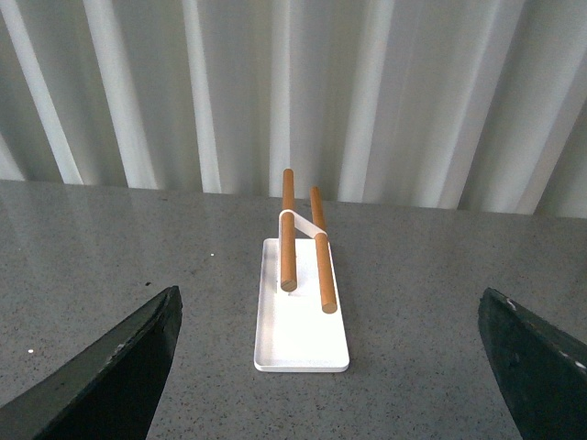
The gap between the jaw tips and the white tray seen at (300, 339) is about 35.5 cm.
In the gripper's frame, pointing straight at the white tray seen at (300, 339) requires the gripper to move down.
